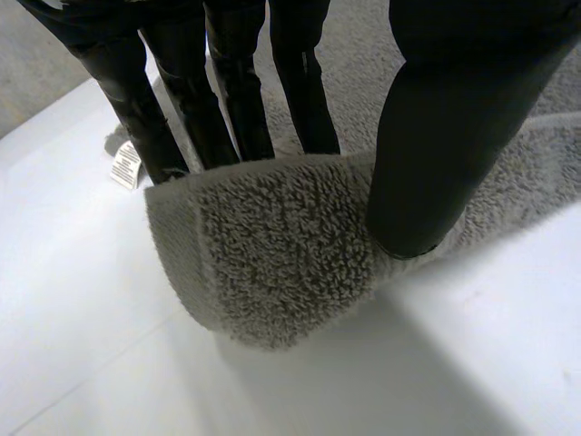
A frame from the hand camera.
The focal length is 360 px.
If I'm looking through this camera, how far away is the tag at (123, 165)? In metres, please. I'd estimate 0.325 m.
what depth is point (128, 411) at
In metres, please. Close to 0.174 m.
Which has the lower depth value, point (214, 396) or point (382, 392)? Closer: point (382, 392)
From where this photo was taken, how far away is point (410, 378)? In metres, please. 0.135 m or so.
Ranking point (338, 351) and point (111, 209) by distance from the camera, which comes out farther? point (111, 209)
